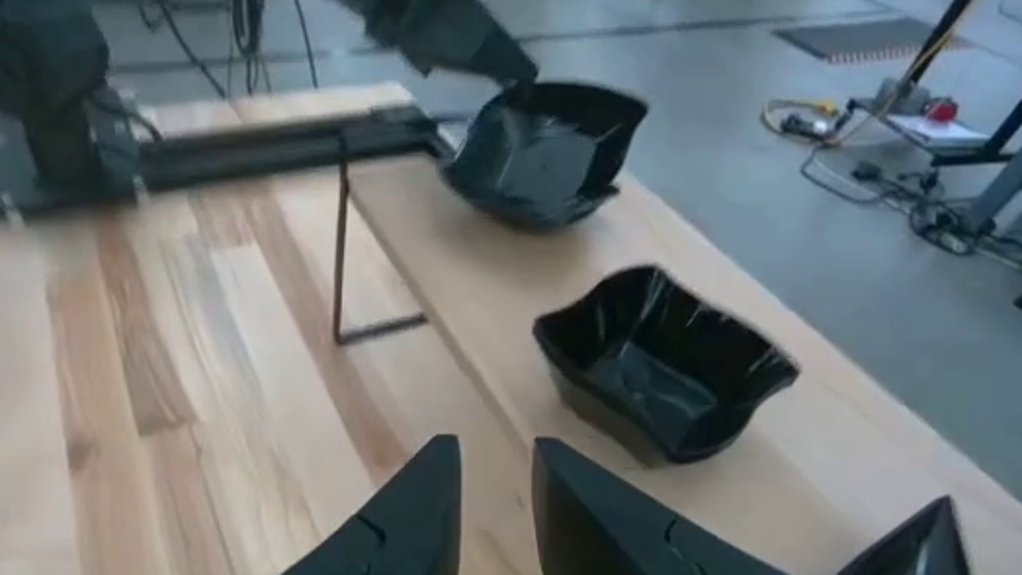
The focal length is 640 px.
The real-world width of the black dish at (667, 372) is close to 0.089 m.
